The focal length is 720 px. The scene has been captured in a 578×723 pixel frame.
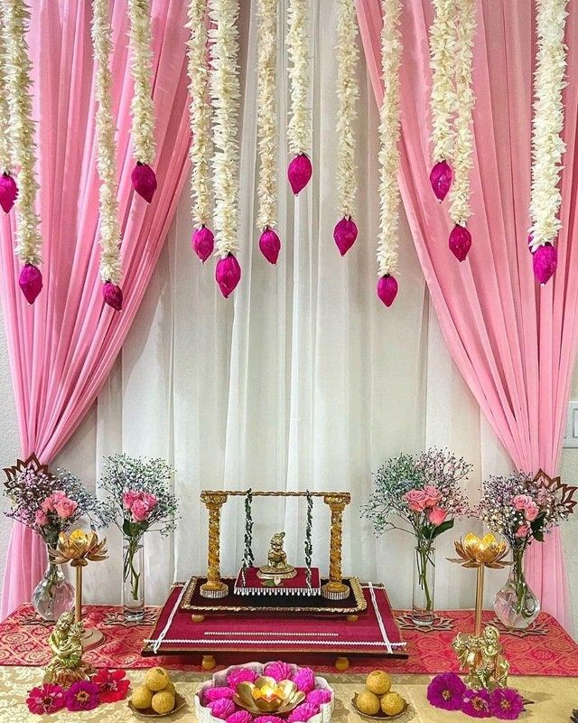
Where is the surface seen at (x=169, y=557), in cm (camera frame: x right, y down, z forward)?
(-32, 53, 196)

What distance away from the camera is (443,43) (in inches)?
68.9

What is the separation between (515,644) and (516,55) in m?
1.46

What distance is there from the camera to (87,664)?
1.49m

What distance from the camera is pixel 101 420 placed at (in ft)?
6.45

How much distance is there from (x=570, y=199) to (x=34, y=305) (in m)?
1.43

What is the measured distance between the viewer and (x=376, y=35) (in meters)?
1.89

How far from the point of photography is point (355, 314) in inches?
77.8

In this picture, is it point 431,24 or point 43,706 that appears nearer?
point 43,706

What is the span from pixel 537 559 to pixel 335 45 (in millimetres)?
1446

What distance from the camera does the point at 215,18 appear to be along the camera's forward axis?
1772 mm

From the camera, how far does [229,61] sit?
1763mm

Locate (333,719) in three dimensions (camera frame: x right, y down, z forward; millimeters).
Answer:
(85, 680, 1374)

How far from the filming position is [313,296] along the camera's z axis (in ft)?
6.43

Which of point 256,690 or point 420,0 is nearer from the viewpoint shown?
point 256,690

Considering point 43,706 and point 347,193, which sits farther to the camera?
point 347,193

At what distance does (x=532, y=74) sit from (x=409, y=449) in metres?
1.04

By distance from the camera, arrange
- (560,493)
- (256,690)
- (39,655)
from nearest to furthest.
1. (256,690)
2. (39,655)
3. (560,493)

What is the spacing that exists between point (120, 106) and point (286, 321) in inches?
27.9

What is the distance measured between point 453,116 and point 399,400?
0.75 meters

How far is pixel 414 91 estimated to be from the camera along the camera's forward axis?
1893 mm

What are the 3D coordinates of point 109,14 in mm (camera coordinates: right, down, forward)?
(-463, -894, 1866)

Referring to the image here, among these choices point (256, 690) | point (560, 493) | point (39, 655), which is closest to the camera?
point (256, 690)
